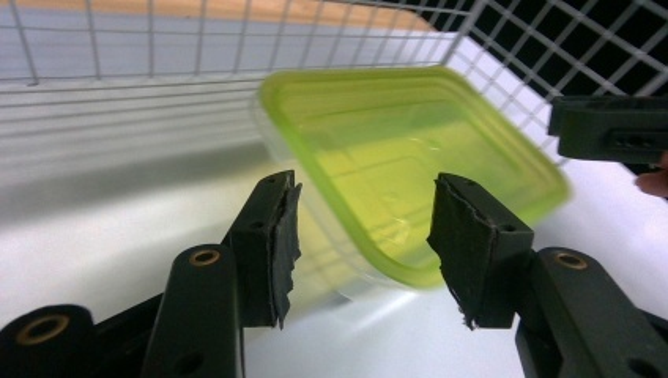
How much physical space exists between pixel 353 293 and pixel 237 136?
10.5 centimetres

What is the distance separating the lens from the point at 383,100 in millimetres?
199

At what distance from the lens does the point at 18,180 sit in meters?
0.13

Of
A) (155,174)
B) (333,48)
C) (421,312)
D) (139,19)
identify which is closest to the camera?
(155,174)

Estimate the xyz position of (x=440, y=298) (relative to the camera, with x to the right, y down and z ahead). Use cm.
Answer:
(5.8, 6.0, 18.8)

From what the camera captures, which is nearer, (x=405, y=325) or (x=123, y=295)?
(x=123, y=295)

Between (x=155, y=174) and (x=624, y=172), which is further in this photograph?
(x=624, y=172)

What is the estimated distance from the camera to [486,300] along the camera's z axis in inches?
2.96

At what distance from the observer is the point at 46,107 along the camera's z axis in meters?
0.16

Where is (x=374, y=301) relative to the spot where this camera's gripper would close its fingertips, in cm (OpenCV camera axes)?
(1.1, 4.9, 5.9)

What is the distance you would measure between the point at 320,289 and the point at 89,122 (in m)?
0.13

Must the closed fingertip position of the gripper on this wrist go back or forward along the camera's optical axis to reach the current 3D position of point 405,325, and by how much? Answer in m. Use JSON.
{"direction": "forward", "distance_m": 0.057}

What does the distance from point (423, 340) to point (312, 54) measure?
0.739 feet

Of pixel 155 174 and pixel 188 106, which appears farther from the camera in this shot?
pixel 188 106

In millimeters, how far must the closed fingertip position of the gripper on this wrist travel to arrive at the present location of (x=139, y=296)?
86

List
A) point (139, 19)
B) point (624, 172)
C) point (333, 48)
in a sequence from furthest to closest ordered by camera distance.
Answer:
point (624, 172), point (333, 48), point (139, 19)

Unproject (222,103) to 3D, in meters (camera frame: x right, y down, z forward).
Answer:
(-0.066, -0.051, 0.203)

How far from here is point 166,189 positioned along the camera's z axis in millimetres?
153

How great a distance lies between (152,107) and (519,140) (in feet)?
0.68

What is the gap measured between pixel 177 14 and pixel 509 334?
309 millimetres

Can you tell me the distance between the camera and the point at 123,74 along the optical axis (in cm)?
19.3

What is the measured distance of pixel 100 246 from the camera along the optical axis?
0.420ft

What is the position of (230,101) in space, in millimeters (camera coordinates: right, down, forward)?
(-62, -53, 206)

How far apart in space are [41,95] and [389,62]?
0.26 m

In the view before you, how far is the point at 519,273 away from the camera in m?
0.07

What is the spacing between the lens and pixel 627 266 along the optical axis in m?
0.28

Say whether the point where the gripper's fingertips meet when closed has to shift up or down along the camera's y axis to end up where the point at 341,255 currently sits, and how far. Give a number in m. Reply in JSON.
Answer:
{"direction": "down", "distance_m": 0.025}
